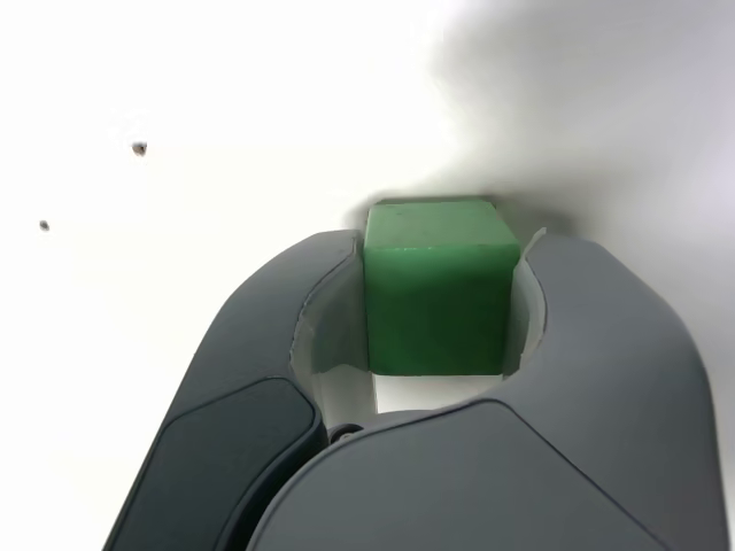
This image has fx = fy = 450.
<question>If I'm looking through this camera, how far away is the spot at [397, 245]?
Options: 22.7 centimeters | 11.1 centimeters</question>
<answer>11.1 centimeters</answer>
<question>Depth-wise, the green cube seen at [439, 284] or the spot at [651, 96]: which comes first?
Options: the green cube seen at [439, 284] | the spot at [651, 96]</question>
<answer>the green cube seen at [439, 284]</answer>
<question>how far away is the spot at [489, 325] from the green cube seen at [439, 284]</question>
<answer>1.7 centimeters</answer>
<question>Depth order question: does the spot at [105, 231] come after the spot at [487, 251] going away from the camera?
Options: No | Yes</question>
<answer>Yes</answer>
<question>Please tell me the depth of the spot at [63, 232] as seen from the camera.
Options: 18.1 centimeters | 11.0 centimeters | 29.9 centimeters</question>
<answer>18.1 centimeters</answer>
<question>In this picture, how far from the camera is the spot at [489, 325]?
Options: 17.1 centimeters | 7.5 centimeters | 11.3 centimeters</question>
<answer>11.3 centimeters</answer>
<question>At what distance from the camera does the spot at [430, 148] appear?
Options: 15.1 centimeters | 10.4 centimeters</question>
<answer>15.1 centimeters</answer>
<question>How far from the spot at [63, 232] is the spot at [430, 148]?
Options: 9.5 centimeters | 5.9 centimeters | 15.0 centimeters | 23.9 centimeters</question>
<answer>15.0 centimeters</answer>
